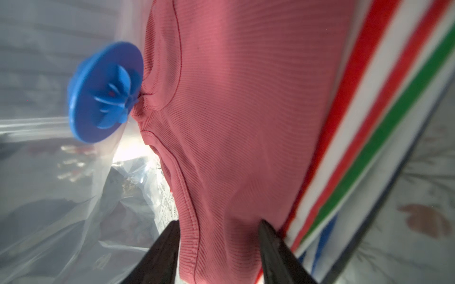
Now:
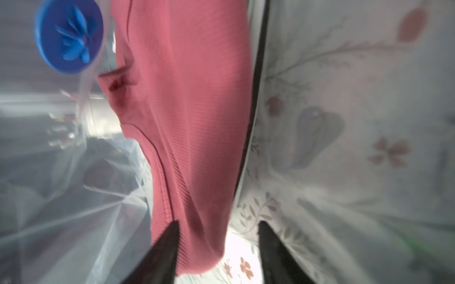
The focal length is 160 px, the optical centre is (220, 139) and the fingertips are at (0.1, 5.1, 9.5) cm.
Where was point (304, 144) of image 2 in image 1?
out of view
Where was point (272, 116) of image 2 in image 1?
[412, 230]
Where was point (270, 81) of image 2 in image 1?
[417, 181]
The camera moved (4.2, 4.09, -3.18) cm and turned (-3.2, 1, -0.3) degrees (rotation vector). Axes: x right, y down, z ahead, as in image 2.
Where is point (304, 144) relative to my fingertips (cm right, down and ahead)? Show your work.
In image 1: out of view, so can't triangulate
Estimated depth ≈ 7.9 cm
Right of the camera = (x − centre x) × depth / focal length = (304 − 220) × 7.9 / 160 = 4.1 cm
Down from the camera = (y − centre y) × depth / focal length = (144 − 139) × 7.9 / 160 = 0.2 cm
Offset = (right, down, depth) − fingertips = (4.1, 0.2, 7.9) − (0.1, 5.1, 9.5) = (4.0, -4.9, -1.6) cm
Is that point where the fingertips would close? no
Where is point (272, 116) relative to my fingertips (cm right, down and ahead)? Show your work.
In image 1: (412, 230)
Lens distortion: small
Corrected for the turn = (412, 230) rotated by (3.2, -1, 0.3) degrees = (400, 218)
Shift in x = 400 − 272 = 128 px
Pixels from centre = 400 − 220 = 180 px
Depth = (focal length × move right − pixels from centre × move ahead) / shift = (160 × 4.2 − 180 × (-3.18)) / 128 = (672 − (-572.4)) / 128 = 1244.4 / 128 = 9.7 cm
Right of the camera = (x − centre x) × depth / focal length = (272 − 220) × 9.7 / 160 = 3.2 cm
Down from the camera = (y − centre y) × depth / focal length = (116 − 139) × 9.7 / 160 = -1.4 cm
Offset = (right, down, depth) − fingertips = (3.2, -1.4, 9.7) − (0.1, 5.1, 9.5) = (3.1, -6.5, 0.2) cm
Is that point where the fingertips would close? no
